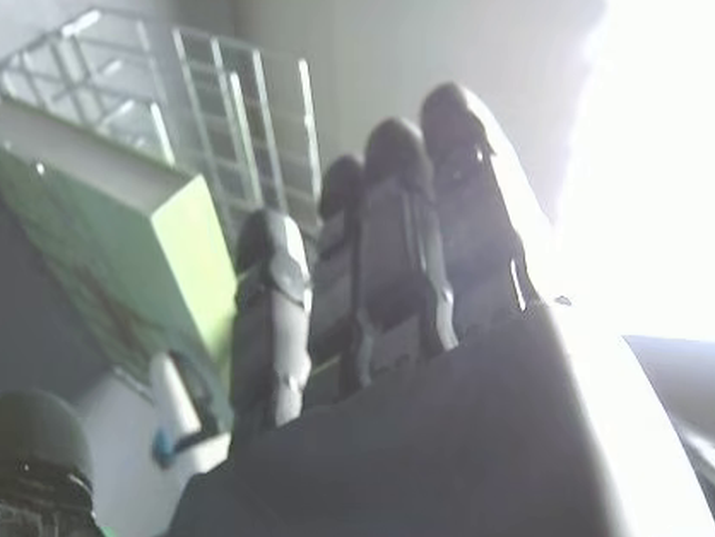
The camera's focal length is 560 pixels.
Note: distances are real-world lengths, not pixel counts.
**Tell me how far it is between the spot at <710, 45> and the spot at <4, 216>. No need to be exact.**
~48 centimetres.

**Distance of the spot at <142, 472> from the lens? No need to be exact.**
~64 centimetres.

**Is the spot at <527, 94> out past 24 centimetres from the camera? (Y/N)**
Y.

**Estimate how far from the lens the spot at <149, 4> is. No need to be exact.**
~40 centimetres.

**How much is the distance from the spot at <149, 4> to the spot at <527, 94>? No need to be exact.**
~28 centimetres.

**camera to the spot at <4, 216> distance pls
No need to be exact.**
~37 centimetres.

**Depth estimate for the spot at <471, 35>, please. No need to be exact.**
~43 centimetres.

